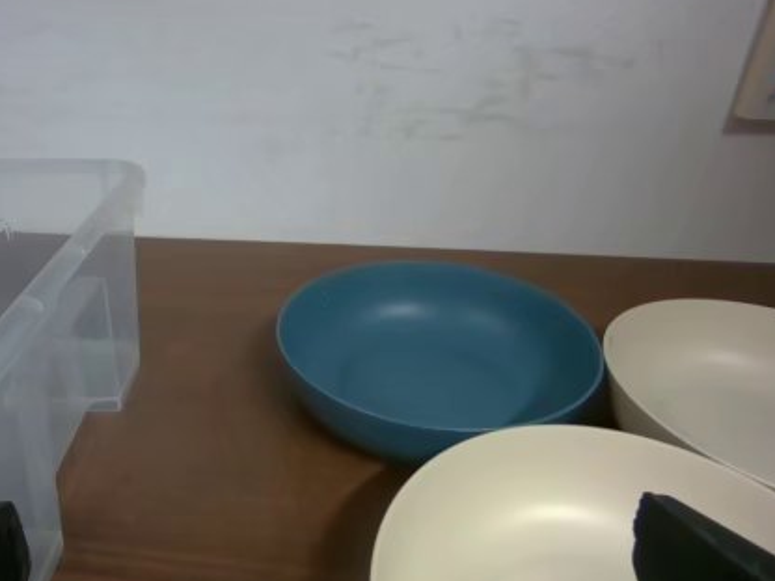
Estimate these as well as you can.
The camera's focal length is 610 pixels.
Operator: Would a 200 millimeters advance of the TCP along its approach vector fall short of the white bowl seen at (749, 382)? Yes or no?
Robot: yes
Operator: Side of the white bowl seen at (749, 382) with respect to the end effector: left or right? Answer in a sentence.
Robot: Measured against the claw, the white bowl seen at (749, 382) lies right.
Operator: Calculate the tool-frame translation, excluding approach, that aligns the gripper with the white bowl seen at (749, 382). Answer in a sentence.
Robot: The gripper should go 297 millimeters to the right and 144 millimeters down.
